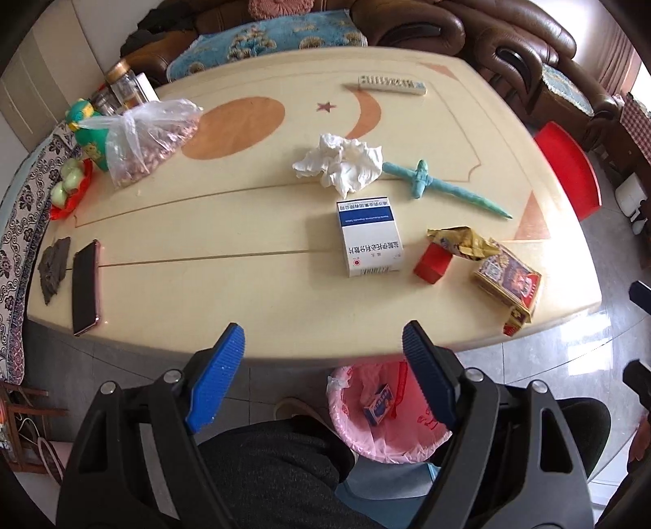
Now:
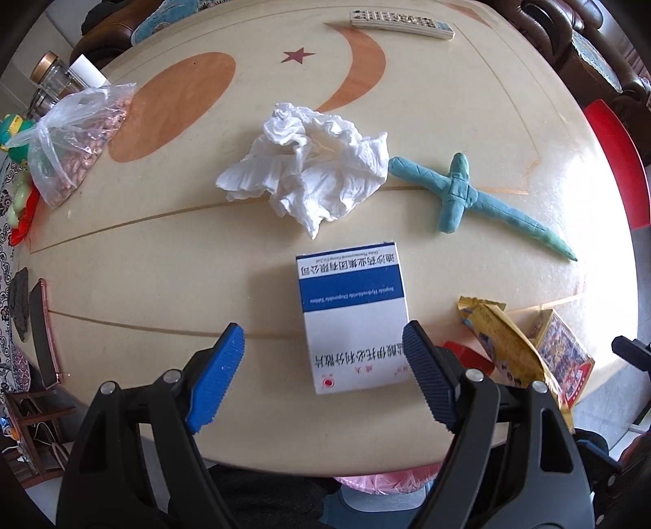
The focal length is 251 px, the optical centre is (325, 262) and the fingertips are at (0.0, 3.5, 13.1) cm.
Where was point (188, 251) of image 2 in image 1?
[263, 208]
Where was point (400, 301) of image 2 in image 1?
[392, 221]
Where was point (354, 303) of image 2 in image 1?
[368, 222]
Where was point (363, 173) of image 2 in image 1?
[370, 166]
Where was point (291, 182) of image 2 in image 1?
[334, 169]
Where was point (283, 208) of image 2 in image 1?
[330, 180]
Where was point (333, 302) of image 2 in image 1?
[357, 221]
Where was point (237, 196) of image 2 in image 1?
[304, 174]
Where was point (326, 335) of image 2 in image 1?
[354, 237]
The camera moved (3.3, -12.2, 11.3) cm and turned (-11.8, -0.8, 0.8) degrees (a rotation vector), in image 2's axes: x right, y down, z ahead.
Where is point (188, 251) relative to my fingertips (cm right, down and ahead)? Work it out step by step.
Match in image 1: (263, 208)
Lens distortion: large, but it has little effect on this depth
With the camera's turn undone = (263, 208) rotated by (11.8, 0.8, -0.8) degrees = (261, 152)
Disparity in y = 152 - 251 = -99 px
Pixels from centre = 152 - 262 = -110 px
Depth = (focal length * move down - pixels from centre * move ahead) / disparity = (251 * (-12.2) - (-110) * 11.3) / (-99) = (-3062.2 - (-1243)) / (-99) = -1819.2 / (-99) = 18.4 cm
Right of the camera ≈ -11.3 cm
Down from the camera ≈ -0.9 cm
Offset = (right, down, depth) - fingertips = (-11.3, -0.9, 18.4) - (0.0, 3.5, 13.1) = (-11.3, -4.4, 5.3) cm
Between the fingers? no
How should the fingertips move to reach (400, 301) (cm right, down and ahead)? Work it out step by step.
Match in image 1: (392, 221)
Lens distortion: small
With the camera's turn undone = (392, 221) rotated by (11.8, 0.8, -0.8) degrees = (399, 164)
Disparity in y = 164 - 301 = -137 px
Pixels from centre = 164 - 262 = -98 px
Depth = (focal length * move down - pixels from centre * move ahead) / disparity = (251 * (-12.2) - (-98) * 11.3) / (-137) = (-3062.2 - (-1107.4)) / (-137) = -1954.8 / (-137) = 14.3 cm
Right of the camera ≈ 4.4 cm
Down from the camera ≈ 2.3 cm
Offset = (right, down, depth) - fingertips = (4.4, 2.3, 14.3) - (0.0, 3.5, 13.1) = (4.4, -1.2, 1.2) cm
Between the fingers? maybe
